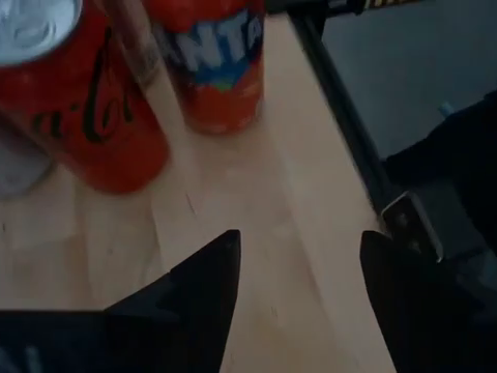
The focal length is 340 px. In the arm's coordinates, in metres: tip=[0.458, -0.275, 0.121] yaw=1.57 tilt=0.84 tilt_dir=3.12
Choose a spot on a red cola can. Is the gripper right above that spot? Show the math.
Red cola can: pixel (62, 93)
Where the gripper would land: (284, 306)
Offset right in the image ~ -0.100 m
Offset up in the image ~ 0.067 m
Image right, in the arm's axes = (cos(yaw), sin(yaw)) = (cos(1.57), sin(1.57)) = (0.001, 1.000)
Image up, in the arm's axes = (-sin(yaw), cos(yaw)) = (-1.000, 0.001)
Move = offset right * image right + offset up * image up = -0.100 * (0.001, 1.000) + 0.067 * (-1.000, 0.001) = (-0.067, -0.100) m
Target = tip + move = (0.458, -0.275) + (-0.067, -0.100) = (0.391, -0.375) m
Length of the move = sqrt((-0.067)**2 + (-0.100)**2) = 0.120 m
Lined up (within 0.02 m)? 0.120 >= 0.02, so no
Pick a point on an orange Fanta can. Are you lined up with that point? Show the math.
Orange Fanta can: pixel (210, 62)
Where the gripper would land: (284, 306)
Offset right in the image ~ -0.044 m
Offset up in the image ~ 0.113 m
Image right, in the arm's axes = (cos(yaw), sin(yaw)) = (cos(1.57), sin(1.57)) = (0.001, 1.000)
Image up, in the arm's axes = (-sin(yaw), cos(yaw)) = (-1.000, 0.001)
Move = offset right * image right + offset up * image up = -0.044 * (0.001, 1.000) + 0.113 * (-1.000, 0.001) = (-0.113, -0.044) m
Target = tip + move = (0.458, -0.275) + (-0.113, -0.044) = (0.345, -0.319) m
Length of the move = sqrt((-0.113)**2 + (-0.044)**2) = 0.121 m
Lined up (within 0.02 m)? 0.121 >= 0.02, so no
